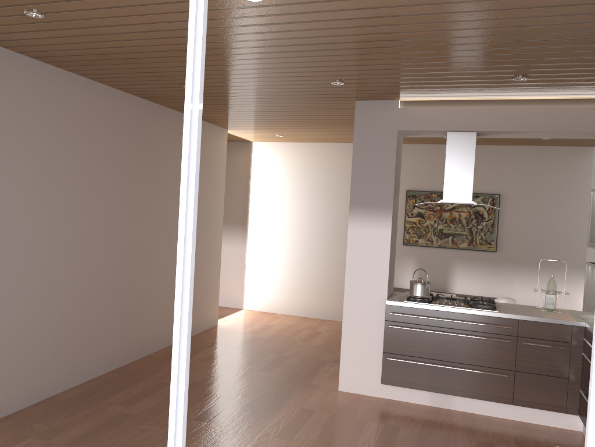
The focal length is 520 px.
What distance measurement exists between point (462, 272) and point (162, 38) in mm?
5453

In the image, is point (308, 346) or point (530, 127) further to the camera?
point (308, 346)

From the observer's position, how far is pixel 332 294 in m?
7.87

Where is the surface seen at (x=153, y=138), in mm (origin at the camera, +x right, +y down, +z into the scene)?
(-1523, -898, 5435)

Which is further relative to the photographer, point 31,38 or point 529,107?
point 529,107

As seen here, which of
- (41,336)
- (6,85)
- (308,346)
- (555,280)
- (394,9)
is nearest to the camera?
(394,9)

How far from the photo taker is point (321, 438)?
3.80m

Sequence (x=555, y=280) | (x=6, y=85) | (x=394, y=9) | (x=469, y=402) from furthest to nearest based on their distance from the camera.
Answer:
1. (x=555, y=280)
2. (x=469, y=402)
3. (x=6, y=85)
4. (x=394, y=9)

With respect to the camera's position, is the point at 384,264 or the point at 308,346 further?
the point at 308,346

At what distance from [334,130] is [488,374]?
354cm

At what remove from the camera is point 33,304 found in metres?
4.06

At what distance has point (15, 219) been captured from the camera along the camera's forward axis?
3853mm

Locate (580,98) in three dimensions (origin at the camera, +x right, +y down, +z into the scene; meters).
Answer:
(2.29, -1.01, 4.17)

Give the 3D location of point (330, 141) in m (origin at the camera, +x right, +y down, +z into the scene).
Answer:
(0.49, -1.22, 7.72)

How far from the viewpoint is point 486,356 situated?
4.34 metres

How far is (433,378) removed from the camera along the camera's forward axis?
4480 millimetres

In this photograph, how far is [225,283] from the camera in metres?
8.45

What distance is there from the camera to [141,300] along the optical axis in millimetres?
5419

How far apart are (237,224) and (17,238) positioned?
4628 millimetres

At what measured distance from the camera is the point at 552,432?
4143 millimetres

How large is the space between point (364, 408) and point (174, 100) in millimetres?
3462

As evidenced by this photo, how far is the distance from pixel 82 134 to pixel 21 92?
2.22 feet

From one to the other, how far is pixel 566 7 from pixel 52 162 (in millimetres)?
3708
